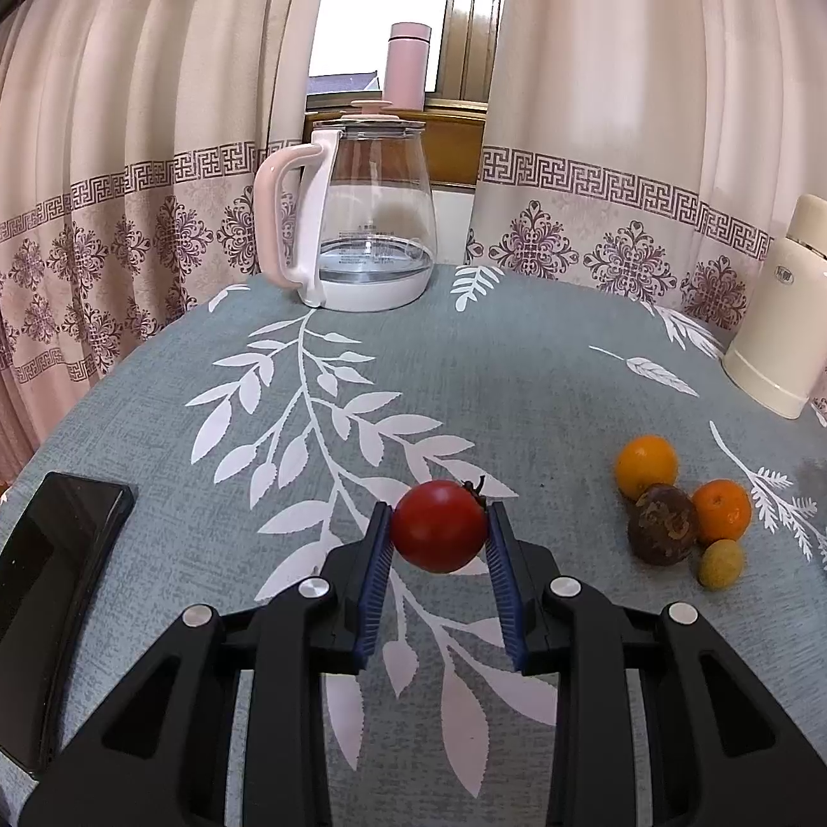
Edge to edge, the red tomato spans 2.8 centimetres.
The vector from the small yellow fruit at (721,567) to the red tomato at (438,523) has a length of 15.4 centimetres.
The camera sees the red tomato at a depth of 10.9 centimetres.
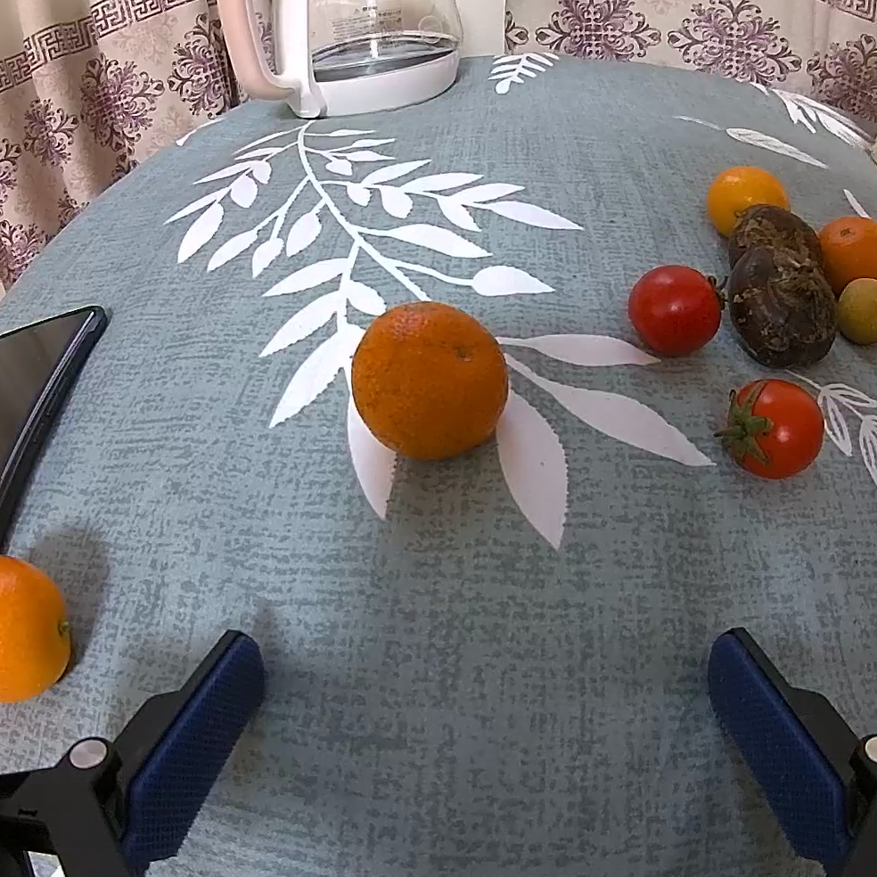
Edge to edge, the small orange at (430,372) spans 3.8 centimetres.
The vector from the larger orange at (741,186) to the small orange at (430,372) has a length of 17.0 centimetres.
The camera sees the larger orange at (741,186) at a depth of 18.8 centimetres.
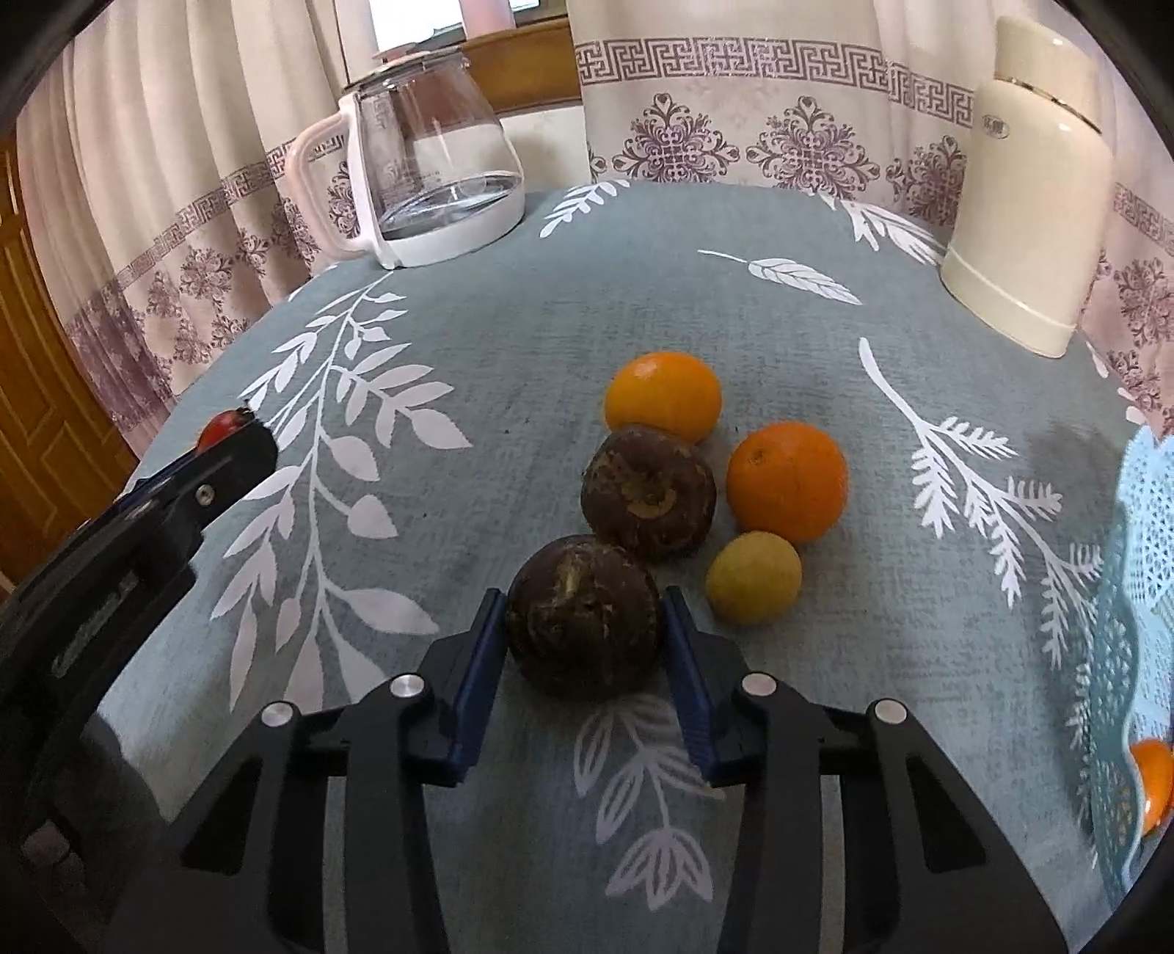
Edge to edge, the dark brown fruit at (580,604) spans 3.8 centimetres.
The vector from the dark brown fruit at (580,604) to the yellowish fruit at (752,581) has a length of 4.6 centimetres.
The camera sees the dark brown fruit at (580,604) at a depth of 10.3 centimetres.
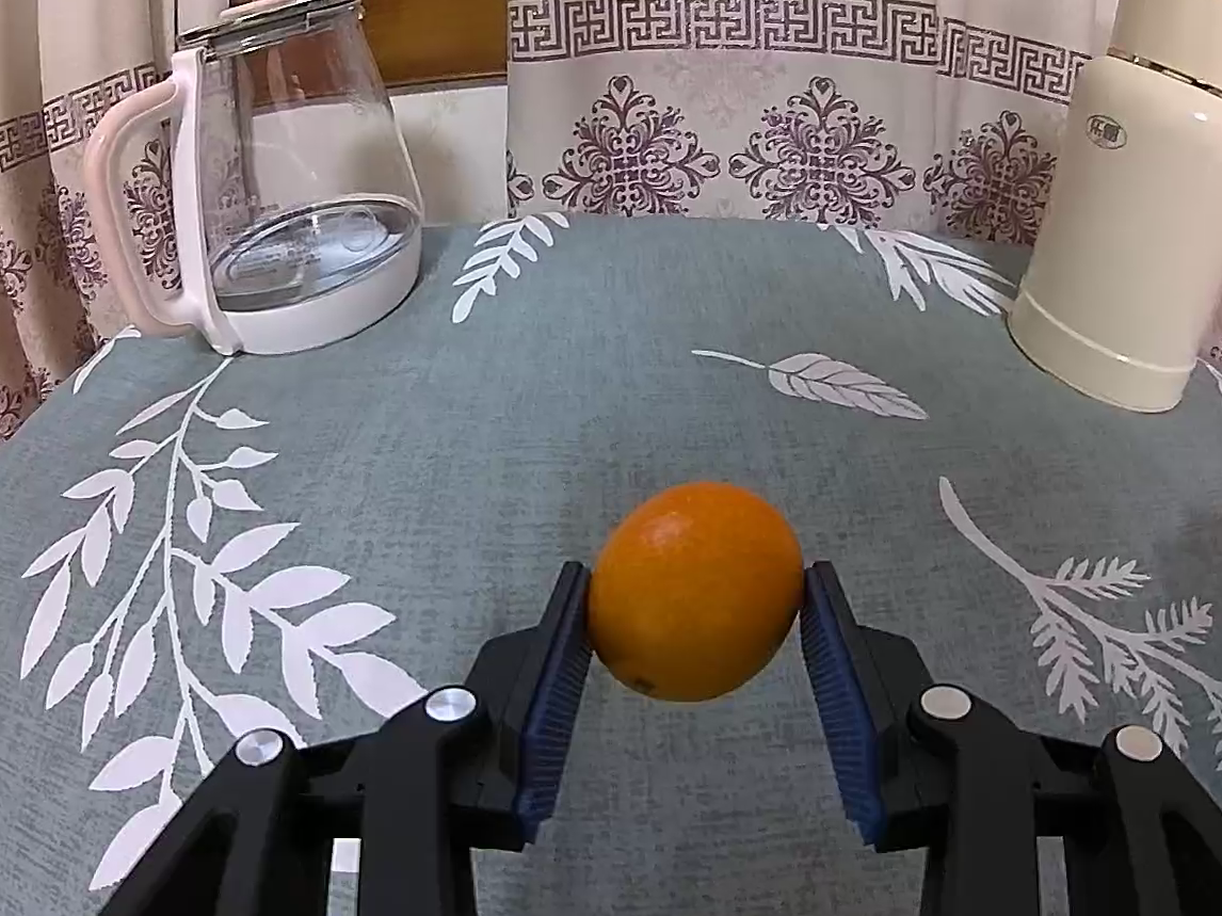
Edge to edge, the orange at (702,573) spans 3.6 centimetres.
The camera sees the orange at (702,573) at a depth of 10.5 centimetres.
